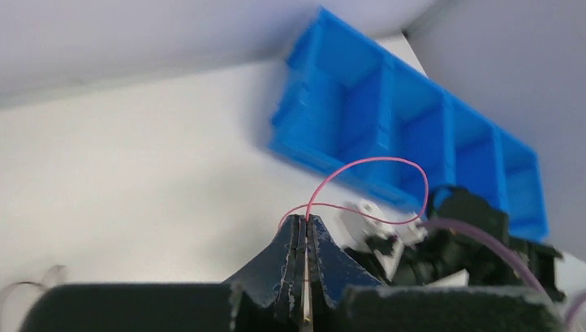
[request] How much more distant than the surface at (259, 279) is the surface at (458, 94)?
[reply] 0.792 metres.
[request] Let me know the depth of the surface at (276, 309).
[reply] 0.040 metres.
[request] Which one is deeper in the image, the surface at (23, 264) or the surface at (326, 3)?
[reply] The surface at (326, 3).
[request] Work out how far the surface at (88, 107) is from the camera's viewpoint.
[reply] 0.476 metres.
